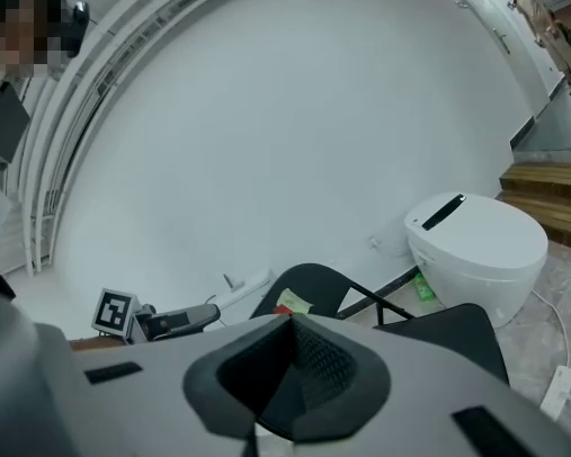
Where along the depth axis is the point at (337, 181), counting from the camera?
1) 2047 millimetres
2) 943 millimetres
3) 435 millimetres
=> 2
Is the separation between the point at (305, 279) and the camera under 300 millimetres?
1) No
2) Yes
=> 1
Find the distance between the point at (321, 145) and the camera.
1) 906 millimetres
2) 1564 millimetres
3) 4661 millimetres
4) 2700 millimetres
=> 1
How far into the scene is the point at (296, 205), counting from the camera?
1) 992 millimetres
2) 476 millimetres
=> 1
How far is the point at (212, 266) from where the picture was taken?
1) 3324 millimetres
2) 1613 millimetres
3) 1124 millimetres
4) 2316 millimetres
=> 3
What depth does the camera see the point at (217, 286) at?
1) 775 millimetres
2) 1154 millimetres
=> 2
